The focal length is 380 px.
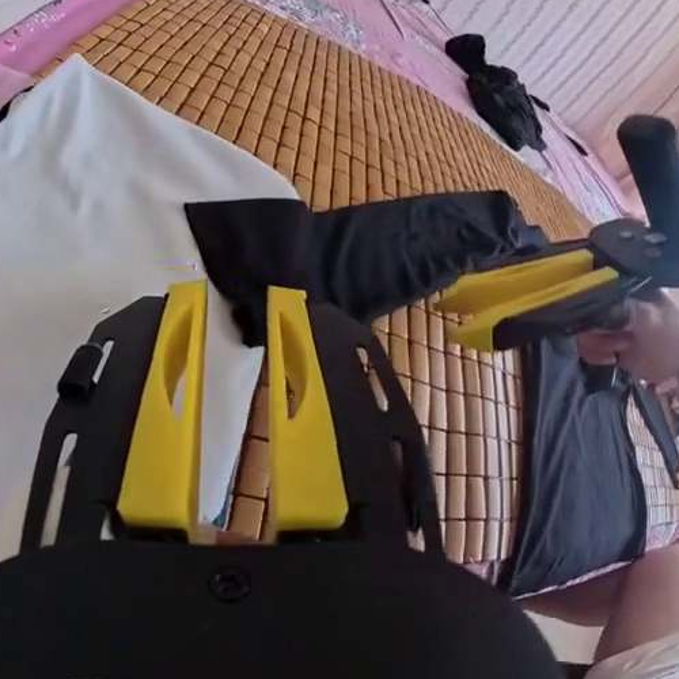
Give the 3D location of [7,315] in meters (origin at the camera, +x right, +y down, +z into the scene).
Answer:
(-0.181, -0.007, 0.157)

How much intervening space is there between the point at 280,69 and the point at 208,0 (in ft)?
0.772

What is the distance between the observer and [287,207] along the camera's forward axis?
0.277m

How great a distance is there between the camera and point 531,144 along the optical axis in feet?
3.273

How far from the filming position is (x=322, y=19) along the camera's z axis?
682 millimetres

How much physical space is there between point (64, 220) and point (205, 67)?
36.0 centimetres

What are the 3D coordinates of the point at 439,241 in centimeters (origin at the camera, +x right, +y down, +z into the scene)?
(12.9, -11.9, 47.2)

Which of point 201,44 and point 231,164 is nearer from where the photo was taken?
point 231,164

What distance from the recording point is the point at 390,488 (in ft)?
0.243

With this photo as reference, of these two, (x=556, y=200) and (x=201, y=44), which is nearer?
(x=201, y=44)

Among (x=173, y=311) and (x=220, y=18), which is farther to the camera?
(x=220, y=18)

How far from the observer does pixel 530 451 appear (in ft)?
1.403

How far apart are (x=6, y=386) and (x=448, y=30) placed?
6.119 ft

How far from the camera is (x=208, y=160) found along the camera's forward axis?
260mm

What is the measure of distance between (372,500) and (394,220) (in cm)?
41.0

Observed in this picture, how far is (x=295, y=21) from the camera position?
0.609 metres

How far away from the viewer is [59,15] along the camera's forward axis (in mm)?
290

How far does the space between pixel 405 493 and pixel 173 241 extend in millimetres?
222

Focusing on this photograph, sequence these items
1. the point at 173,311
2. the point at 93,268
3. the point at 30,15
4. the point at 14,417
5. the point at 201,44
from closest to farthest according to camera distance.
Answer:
the point at 173,311, the point at 14,417, the point at 93,268, the point at 30,15, the point at 201,44

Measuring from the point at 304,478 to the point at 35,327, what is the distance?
189 millimetres

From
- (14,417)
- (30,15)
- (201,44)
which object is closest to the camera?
(14,417)

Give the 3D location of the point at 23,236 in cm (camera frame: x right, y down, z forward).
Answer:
(-18.8, -5.8, 17.0)

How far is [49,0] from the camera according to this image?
27.0 centimetres
